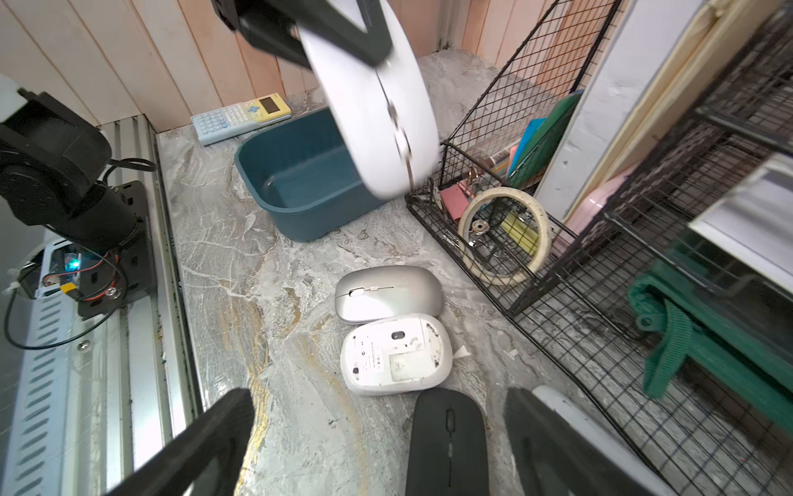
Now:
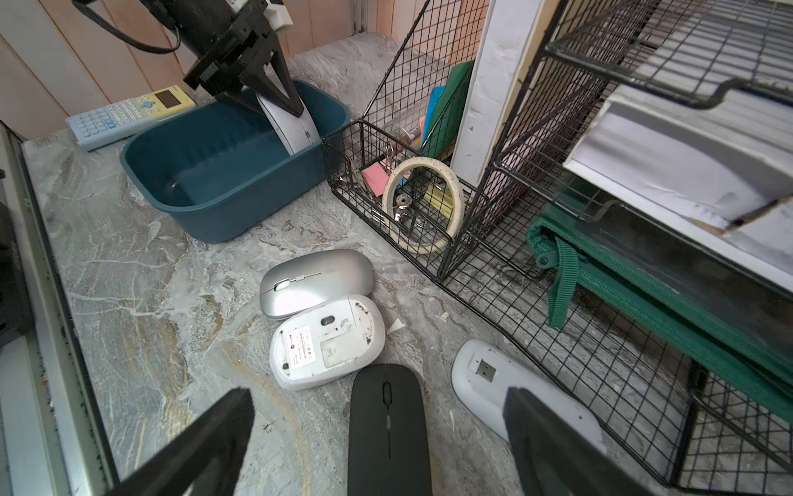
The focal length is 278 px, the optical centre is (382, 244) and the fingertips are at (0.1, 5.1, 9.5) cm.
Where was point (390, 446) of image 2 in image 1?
[451, 475]
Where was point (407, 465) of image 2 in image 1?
out of view
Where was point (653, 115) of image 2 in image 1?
out of view
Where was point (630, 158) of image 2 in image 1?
[782, 232]
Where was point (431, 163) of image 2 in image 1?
[520, 195]
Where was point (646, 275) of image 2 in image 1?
[782, 364]
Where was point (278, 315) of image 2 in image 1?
[351, 320]
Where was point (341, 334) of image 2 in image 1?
[410, 351]
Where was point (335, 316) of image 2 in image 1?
[406, 332]
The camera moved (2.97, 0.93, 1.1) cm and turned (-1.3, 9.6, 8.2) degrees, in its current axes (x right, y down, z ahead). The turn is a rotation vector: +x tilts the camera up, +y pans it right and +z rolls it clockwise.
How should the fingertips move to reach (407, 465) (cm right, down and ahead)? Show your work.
In image 1: out of view, so can't triangulate
Depth by eye ≈ 19.4 cm
Right of the camera ≈ 1.8 cm
Down from the camera ≈ 14.4 cm
Offset = (right, down, depth) − fingertips = (1.8, 14.4, 19.4) − (0.1, 5.1, 9.5) = (1.7, 9.3, 9.9) cm
Is that point where the fingertips would close? no
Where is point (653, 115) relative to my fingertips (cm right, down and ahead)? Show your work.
In image 1: out of view, so can't triangulate
Depth by eye ≈ 13.2 cm
Right of the camera ≈ 13.0 cm
Down from the camera ≈ -5.7 cm
Offset = (right, down, depth) − fingertips = (13.0, -5.7, 13.2) − (0.1, 5.1, 9.5) = (12.9, -10.8, 3.7) cm
Is that point where the fingertips would close? no
